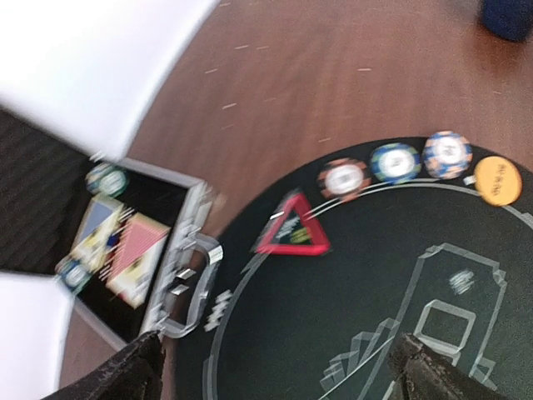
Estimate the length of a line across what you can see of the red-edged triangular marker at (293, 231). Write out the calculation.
Physical size ≈ 6.5 cm
Opposite edges: (257, 251), (316, 219)
Size in the image = √((316 − 257)² + (251 − 219)²) = 67 px
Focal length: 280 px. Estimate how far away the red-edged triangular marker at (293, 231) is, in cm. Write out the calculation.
Depth = focal length × physical size ÷ size in the image = 280 × 6.5 ÷ 67 = 27.2 cm
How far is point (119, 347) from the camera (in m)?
0.257
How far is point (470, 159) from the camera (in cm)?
22.3
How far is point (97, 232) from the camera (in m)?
0.325
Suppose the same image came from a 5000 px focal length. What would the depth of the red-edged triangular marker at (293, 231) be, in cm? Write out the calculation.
Depth = focal length × physical size ÷ size in the image = 5000 × 6.5 ÷ 67 = 485.1 cm
